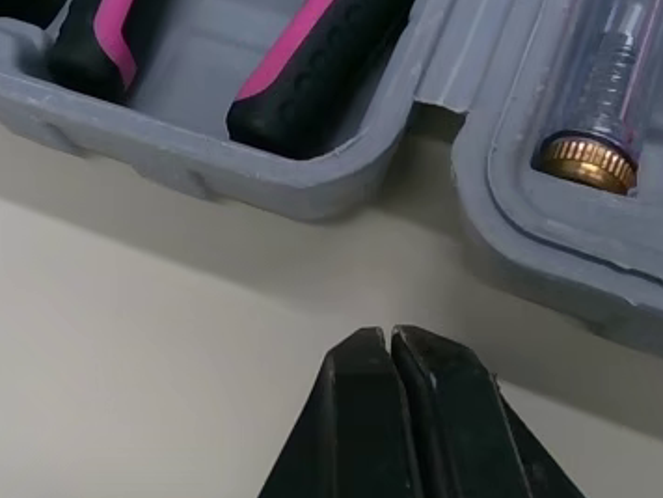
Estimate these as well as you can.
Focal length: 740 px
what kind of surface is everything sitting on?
It's a plain, smooth, off-white surface with some shadows across it.
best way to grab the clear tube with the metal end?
Grip it gently around its sides, since it's seated in a recess and the clear part looks like it could crack if squeezed hard.
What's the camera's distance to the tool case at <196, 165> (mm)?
Depth: 104 millimetres.
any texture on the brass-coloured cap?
Yes, its rim has a band of fine parallel ridges, like knurling.
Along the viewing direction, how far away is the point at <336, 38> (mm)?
Close to 109 millimetres.
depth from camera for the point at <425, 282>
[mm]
The depth is 111 millimetres.
